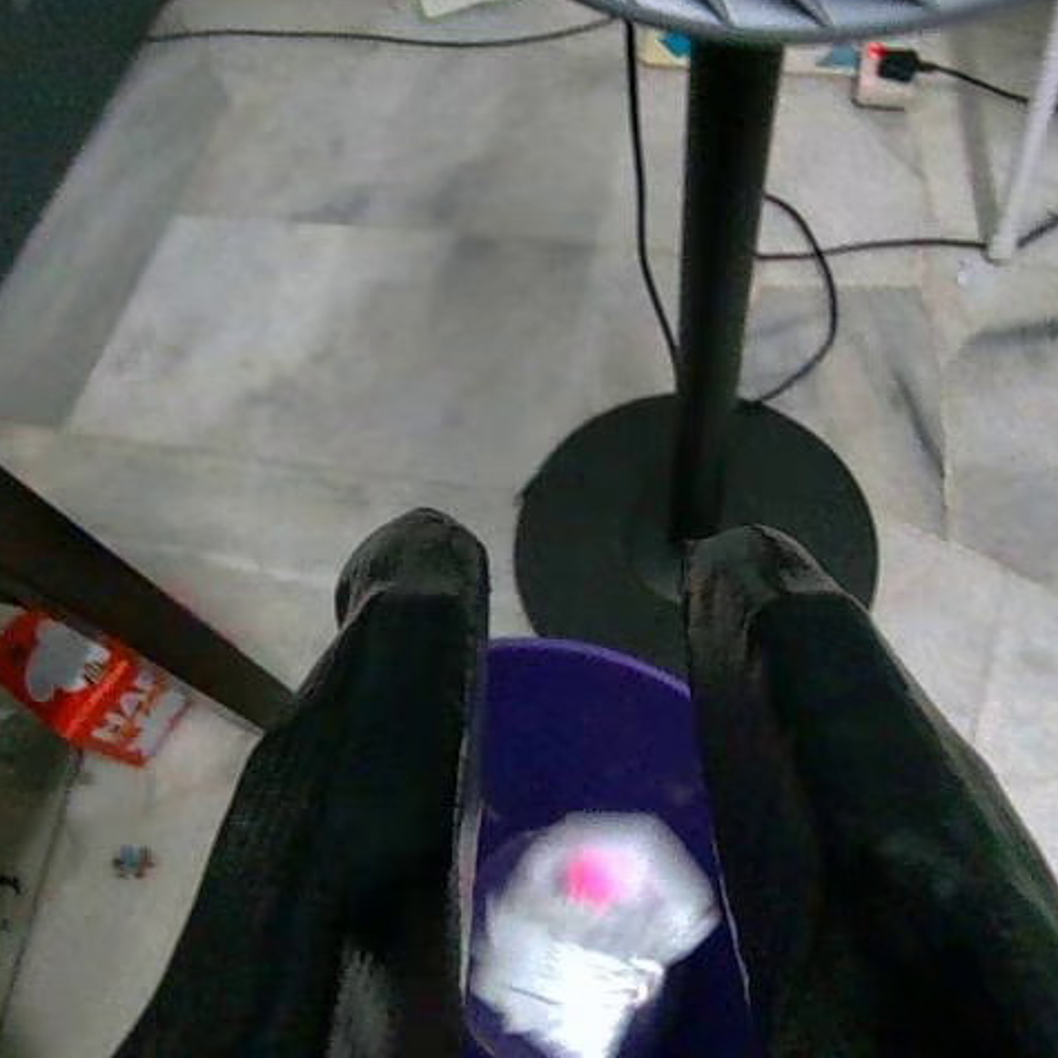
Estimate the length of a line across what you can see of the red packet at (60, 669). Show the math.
True span ~ 14.6 cm
Edges: (2, 630), (163, 738)
Span in pixels = sqrt((163 - 2)**2 + (738 - 630)**2) = 194 px
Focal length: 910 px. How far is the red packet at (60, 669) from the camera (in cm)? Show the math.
Depth = focal length * true span / span in pixels = 910 * 14.6 / 194 = 68.5 cm
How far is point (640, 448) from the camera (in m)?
0.783
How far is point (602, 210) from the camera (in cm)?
92.4
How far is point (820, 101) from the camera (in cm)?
94.5
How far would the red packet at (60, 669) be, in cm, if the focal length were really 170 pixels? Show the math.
Depth = focal length * true span / span in pixels = 170 * 14.6 / 194 = 12.8 cm
